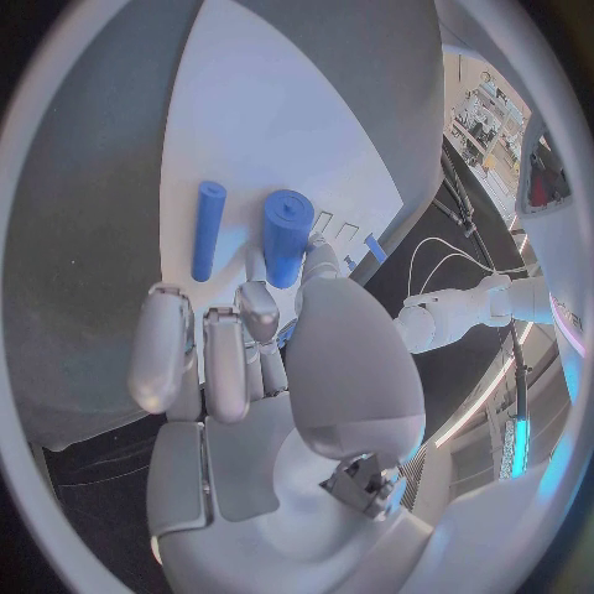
* **3D dist pixel (227, 270) to pixel (260, 145) (inches):** 3
* **farther from camera (pixel (260, 145) vs pixel (219, 262)):** pixel (219, 262)
* **pixel (270, 165) camera distance (inches):** 3
* **viewer distance to pixel (227, 270) (inches):** 5
* **pixel (288, 149) camera range (inches):** 3
